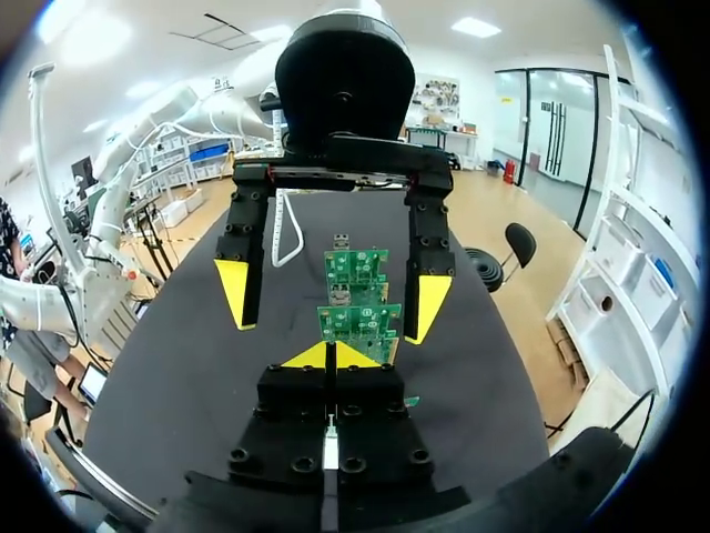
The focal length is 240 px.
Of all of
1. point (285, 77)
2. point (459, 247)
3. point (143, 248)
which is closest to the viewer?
point (285, 77)

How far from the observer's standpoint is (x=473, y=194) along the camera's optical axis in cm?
274.6

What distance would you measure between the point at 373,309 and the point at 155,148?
13.708ft

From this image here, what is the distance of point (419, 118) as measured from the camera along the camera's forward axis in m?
3.506

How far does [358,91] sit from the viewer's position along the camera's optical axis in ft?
0.294

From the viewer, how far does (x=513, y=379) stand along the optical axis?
0.727 feet

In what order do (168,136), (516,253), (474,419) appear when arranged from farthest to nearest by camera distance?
(168,136), (516,253), (474,419)

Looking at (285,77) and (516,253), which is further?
(516,253)

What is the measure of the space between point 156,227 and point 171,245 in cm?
68.6

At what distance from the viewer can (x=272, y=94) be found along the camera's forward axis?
0.151 metres

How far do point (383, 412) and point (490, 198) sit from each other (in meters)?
3.402

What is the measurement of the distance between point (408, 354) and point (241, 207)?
0.269m

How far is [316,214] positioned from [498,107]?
495.8 centimetres

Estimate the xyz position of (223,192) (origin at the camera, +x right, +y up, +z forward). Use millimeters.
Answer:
(-1905, 1085, 3370)

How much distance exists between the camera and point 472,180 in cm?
325.5

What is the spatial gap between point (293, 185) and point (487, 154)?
16.726 ft

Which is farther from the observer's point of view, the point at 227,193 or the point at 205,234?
the point at 227,193

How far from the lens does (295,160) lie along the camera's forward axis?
136 mm

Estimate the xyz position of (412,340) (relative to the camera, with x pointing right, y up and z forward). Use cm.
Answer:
(3.8, -4.3, 11.6)

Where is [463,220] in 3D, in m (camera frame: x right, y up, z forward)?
(1.259, 0.402, 2.167)

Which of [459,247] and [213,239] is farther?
[213,239]

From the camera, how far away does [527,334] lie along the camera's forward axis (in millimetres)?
1042

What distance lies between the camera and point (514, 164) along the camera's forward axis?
309.4cm
